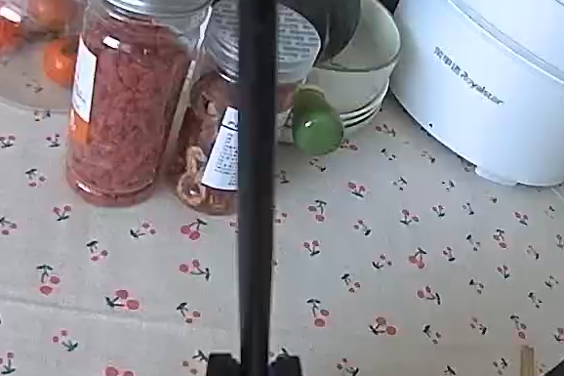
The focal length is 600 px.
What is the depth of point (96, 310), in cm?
29.7
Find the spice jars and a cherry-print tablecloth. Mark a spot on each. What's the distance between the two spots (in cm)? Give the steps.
Spice jars: pixel (137, 70), depth ≈ 27.1 cm
Cherry-print tablecloth: pixel (44, 320), depth ≈ 28.4 cm
Offset in the image plane ≈ 12.9 cm
Depth offset = 28.4 − 27.1 = 1.3 cm
Total distance = √(offset in the image plane² + depth offset²) = √(12.9² + 1.3²) = 13.0 cm
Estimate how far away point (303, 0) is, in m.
0.367
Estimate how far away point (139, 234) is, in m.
0.335
